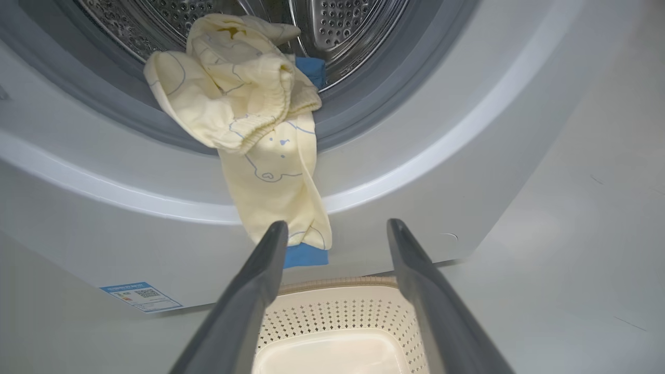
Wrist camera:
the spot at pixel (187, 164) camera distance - 20.5 cm
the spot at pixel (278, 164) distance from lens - 20.3 cm
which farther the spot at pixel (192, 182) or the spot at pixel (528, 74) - the spot at pixel (192, 182)
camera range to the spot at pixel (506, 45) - 17.3 cm
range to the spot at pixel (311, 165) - 20.5 cm
